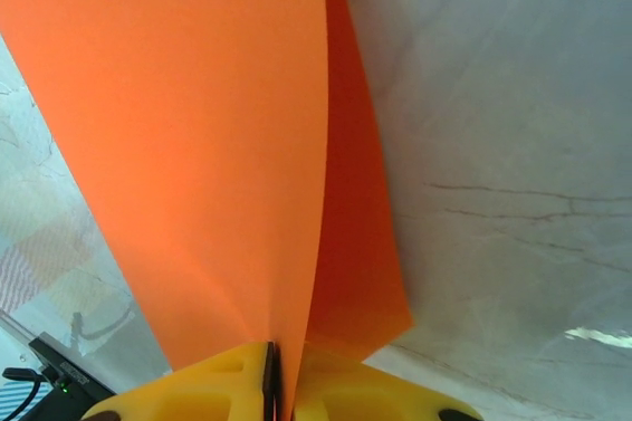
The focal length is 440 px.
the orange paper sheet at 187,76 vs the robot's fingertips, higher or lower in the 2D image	higher
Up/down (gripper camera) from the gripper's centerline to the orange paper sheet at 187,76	up
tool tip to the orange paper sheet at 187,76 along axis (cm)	2.0
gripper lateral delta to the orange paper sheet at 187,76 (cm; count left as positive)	+1.8
